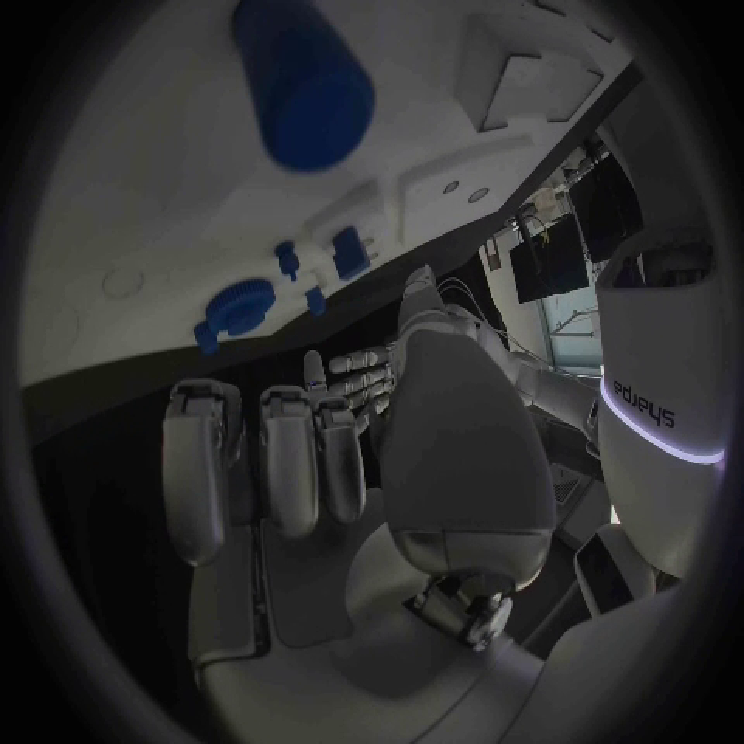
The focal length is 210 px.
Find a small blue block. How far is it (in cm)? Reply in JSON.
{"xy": [349, 259], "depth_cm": 13.3}
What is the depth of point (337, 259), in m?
0.136
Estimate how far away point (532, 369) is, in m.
0.458
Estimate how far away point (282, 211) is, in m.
0.096
